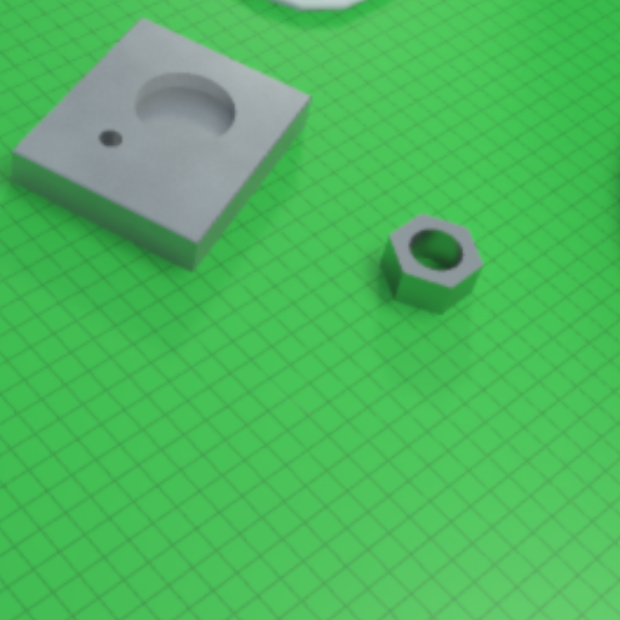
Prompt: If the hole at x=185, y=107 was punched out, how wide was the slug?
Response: 32 mm

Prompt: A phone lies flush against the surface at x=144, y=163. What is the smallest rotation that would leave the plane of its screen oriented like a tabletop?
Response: 0°

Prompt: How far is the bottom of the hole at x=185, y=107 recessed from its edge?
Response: 6 mm

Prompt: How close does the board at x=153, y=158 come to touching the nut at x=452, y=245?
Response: 46 mm

